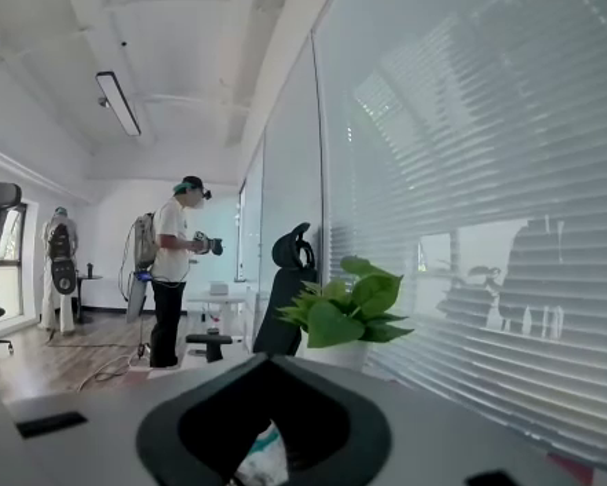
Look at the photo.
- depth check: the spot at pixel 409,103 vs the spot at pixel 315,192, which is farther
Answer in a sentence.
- The spot at pixel 315,192, it's more distant.
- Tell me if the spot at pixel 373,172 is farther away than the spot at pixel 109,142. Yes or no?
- No.
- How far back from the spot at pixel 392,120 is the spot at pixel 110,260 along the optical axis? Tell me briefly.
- About 221.4 cm.
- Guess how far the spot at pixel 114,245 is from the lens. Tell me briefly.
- Depth: 280.4 cm.
